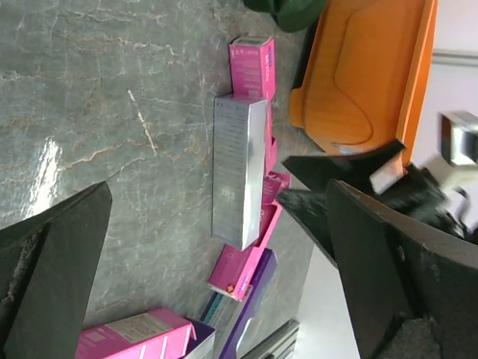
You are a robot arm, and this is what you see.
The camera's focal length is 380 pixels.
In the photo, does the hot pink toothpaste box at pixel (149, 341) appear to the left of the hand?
yes

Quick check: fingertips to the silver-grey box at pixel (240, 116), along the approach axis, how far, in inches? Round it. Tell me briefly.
The approach-axis offset between the TCP and the silver-grey box at pixel (240, 116) is 7 in.

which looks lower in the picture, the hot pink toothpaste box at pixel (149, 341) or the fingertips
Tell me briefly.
In the picture, the hot pink toothpaste box at pixel (149, 341) appears lower than the fingertips.

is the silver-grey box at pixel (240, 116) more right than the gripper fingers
yes

